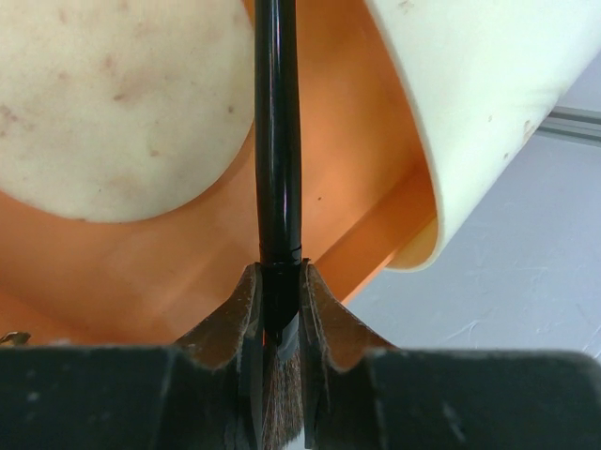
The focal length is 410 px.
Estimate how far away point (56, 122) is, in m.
0.11
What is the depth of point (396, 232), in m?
0.20
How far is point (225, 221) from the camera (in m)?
0.17
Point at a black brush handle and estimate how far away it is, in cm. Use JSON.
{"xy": [276, 46], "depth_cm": 11.3}
